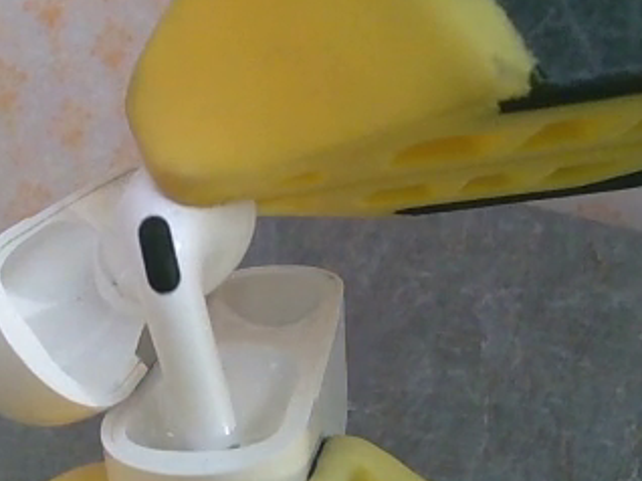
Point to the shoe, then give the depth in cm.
I don't see the shoe anywhere in the frame.

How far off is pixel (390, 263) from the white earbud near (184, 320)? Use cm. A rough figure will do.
They're about 64 cm apart.

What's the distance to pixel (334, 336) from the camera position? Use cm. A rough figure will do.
It's 10 cm away.

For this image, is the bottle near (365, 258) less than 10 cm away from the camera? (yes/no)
I can't find the bottle in this picture.

